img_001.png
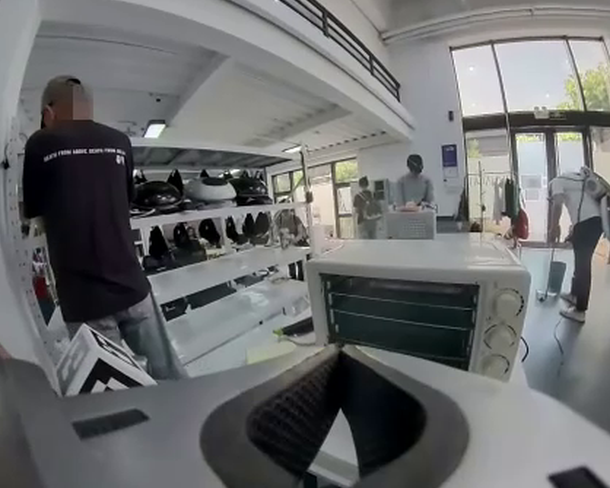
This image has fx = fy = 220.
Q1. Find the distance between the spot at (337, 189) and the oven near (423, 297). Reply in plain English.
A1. Close to 5.8 m.

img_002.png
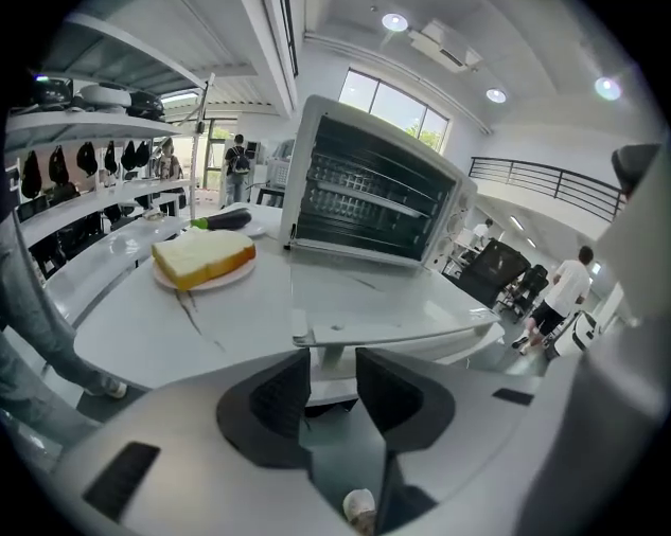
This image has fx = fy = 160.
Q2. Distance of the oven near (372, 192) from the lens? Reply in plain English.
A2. The oven near (372, 192) sits about 0.3 m away.

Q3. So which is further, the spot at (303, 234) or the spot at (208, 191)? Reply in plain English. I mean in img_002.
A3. I think the spot at (208, 191).

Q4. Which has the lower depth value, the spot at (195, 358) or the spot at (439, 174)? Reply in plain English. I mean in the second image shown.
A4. The spot at (195, 358), I think.

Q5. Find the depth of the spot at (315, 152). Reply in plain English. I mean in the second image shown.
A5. Close to 0.2 m.

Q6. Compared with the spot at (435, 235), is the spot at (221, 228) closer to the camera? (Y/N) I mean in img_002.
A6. Y

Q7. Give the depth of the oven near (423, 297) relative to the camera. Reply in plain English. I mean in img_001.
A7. The camera is 0.4 m from the oven near (423, 297).

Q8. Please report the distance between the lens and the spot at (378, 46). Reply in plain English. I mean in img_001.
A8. 3.6 m.

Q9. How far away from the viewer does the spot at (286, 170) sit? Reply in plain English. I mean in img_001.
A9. Looks like 5.9 m.

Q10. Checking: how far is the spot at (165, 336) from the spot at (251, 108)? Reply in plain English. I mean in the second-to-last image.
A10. Around 3.3 m, point to point.

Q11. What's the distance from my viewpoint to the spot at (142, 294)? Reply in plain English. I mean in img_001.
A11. 0.8 m, roughly.

